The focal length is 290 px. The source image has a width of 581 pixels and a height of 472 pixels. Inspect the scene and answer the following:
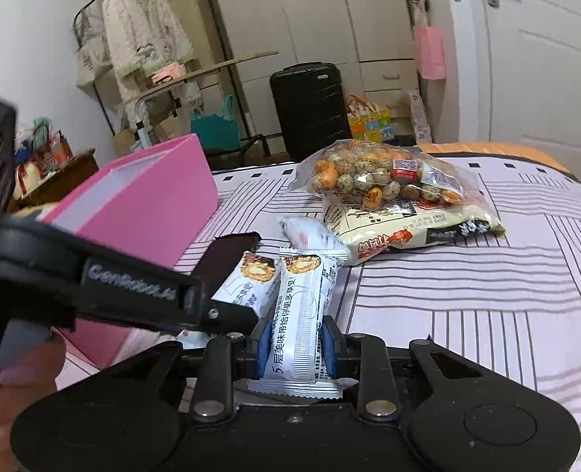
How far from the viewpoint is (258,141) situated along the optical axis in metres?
1.689

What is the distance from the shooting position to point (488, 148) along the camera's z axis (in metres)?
0.380

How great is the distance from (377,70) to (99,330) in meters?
1.699

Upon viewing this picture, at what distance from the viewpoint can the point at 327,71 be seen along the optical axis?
1.253 metres

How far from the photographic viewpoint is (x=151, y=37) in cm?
114.7

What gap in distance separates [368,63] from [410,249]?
154.8cm

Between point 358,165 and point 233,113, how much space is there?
143.3cm

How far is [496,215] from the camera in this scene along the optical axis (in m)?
0.215

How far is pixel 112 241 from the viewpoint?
22.2 centimetres

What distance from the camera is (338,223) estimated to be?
0.248 m

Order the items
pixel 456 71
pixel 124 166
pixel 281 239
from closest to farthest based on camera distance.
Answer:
1. pixel 281 239
2. pixel 124 166
3. pixel 456 71

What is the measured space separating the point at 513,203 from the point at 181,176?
37.1 centimetres

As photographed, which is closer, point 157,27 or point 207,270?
point 207,270

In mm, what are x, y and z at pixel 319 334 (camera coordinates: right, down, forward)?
(14, 46, 131)

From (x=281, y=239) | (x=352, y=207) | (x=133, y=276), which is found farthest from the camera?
(x=281, y=239)

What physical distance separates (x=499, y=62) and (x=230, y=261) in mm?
1202

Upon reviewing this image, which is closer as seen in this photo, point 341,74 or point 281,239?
point 281,239

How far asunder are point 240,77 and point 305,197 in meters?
1.444

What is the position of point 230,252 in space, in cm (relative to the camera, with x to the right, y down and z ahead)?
(-5.7, 1.6, 27.4)

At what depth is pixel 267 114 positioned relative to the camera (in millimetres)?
1600

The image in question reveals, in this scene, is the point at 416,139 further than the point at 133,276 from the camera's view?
Yes

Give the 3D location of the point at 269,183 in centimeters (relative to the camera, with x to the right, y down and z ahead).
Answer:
(-3.1, -7.5, 41.5)

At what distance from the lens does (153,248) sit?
272 millimetres
